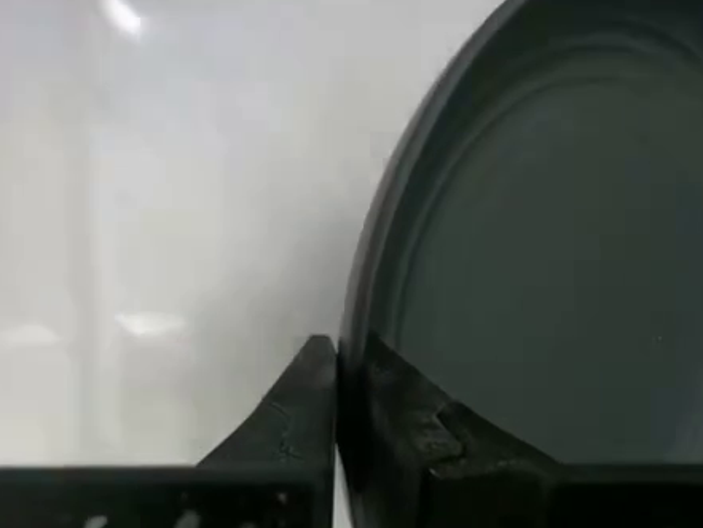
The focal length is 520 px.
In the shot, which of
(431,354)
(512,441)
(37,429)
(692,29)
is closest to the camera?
(512,441)

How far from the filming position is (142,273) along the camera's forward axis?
19.8 cm

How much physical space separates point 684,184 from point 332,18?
0.500 feet

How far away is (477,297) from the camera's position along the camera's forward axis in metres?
0.13

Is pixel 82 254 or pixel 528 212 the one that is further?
pixel 82 254

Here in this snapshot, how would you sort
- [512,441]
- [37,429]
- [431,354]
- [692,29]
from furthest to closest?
[37,429]
[692,29]
[431,354]
[512,441]

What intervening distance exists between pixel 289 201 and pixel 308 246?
0.02m

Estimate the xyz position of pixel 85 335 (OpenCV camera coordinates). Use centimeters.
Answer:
(-10.4, 2.8, 19.0)

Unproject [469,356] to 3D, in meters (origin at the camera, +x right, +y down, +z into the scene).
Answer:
(0.029, 0.023, 0.132)

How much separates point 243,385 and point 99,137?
4.55 inches

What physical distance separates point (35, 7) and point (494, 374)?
22.2 cm

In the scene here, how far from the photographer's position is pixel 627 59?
14.5 centimetres

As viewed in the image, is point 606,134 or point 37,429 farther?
point 37,429

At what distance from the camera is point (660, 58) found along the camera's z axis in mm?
150

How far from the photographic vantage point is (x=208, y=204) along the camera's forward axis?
0.21 meters

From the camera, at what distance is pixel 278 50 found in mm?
222

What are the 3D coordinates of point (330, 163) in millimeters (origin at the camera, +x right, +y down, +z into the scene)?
(-9, -43, 222)

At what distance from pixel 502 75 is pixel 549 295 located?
0.190 feet

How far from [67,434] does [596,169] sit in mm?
200

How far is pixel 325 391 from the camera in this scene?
0.08m

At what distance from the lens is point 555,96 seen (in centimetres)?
13.7

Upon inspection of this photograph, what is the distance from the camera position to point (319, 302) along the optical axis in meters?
0.21

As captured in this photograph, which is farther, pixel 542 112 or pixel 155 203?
pixel 155 203
